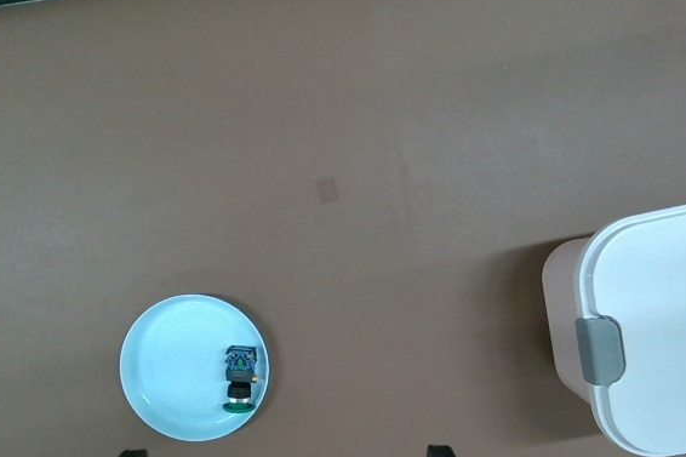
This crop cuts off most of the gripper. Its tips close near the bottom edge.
<question>Is the box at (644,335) leftward or rightward of the gripper?</question>
<answer>right</answer>
<question>Need the left-right offset of the switch wrt the fingertips.</question>
<answer>left 0.085 m</answer>
<question>remaining gripper advance to the switch?</question>
<answer>0.396 m</answer>
<question>Tell me the distance from the camera to the box.</question>
<answer>0.443 m</answer>
